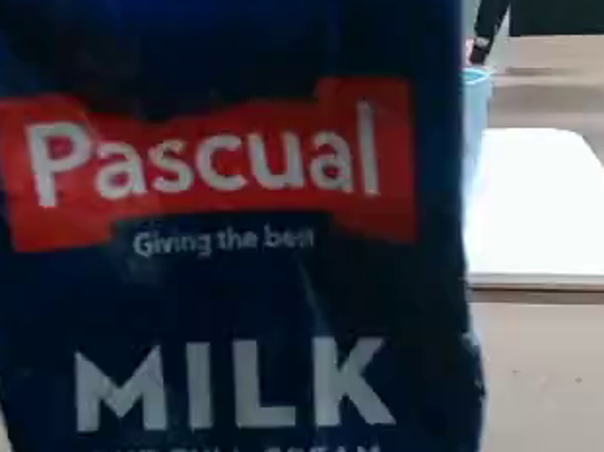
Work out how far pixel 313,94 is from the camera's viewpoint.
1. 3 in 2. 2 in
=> 1
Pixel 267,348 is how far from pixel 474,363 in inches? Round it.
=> 1 in.
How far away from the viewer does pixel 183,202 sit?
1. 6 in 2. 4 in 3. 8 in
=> 2
